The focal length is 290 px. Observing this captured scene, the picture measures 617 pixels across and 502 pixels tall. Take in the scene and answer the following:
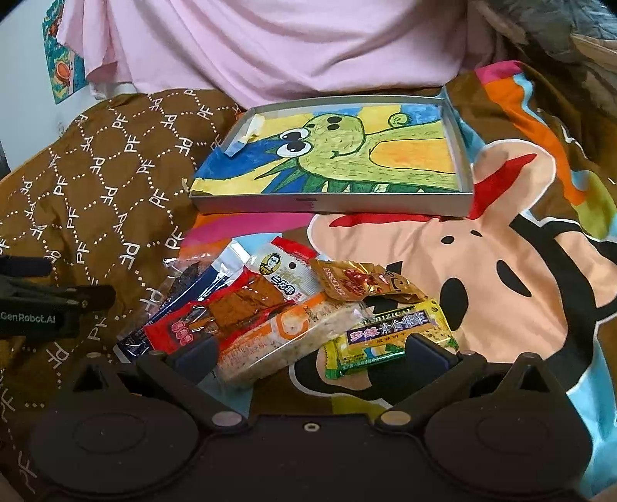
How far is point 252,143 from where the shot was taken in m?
0.455

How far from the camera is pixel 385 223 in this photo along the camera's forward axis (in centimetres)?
30.6

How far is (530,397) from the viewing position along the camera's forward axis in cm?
5.3

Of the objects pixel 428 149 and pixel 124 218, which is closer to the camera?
pixel 124 218

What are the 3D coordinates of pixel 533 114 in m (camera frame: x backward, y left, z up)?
(-0.290, -0.331, 0.226)

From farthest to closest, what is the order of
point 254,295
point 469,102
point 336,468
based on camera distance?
point 469,102, point 254,295, point 336,468

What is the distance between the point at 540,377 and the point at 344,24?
608 mm

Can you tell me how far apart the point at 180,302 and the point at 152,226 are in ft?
0.417

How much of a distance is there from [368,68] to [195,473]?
61.3cm

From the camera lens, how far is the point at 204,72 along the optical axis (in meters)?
0.452

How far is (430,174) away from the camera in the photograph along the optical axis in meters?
0.328

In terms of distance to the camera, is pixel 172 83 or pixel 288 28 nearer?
pixel 288 28

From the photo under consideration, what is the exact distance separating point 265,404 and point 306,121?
43.9 cm

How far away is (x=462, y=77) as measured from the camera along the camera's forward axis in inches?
14.25

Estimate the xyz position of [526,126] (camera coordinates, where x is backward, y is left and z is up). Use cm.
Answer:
(-27.5, -28.9, 18.9)

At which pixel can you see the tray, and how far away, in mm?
(332, 204), 311 mm

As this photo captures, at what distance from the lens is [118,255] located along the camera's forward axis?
289mm

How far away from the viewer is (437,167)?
33.3cm
